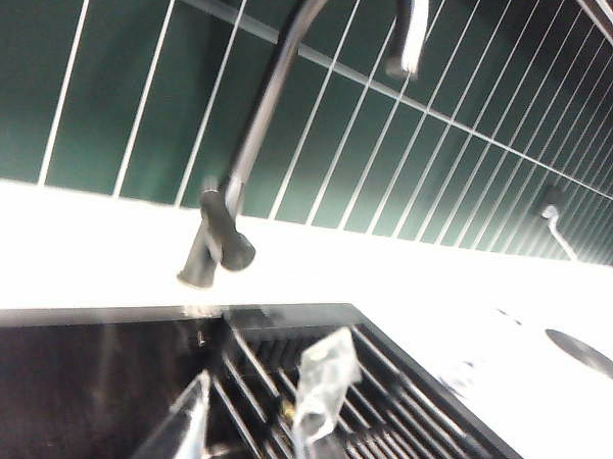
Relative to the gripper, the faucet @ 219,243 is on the left.
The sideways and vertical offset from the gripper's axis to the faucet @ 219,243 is 7 cm left and 17 cm down.
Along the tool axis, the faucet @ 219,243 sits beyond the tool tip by 34 cm.
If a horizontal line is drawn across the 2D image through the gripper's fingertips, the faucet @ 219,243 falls above it.
